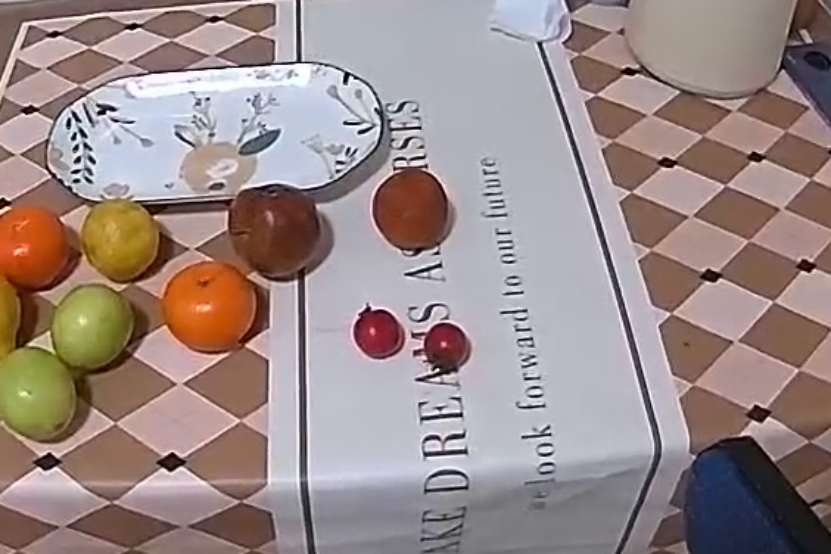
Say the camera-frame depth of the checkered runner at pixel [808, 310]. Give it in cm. 58.5 centimetres
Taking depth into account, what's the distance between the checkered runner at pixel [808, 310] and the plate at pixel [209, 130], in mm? 495 millimetres
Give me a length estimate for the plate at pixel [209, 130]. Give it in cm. 27.8 centimetres
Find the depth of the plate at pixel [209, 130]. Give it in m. 0.756 metres
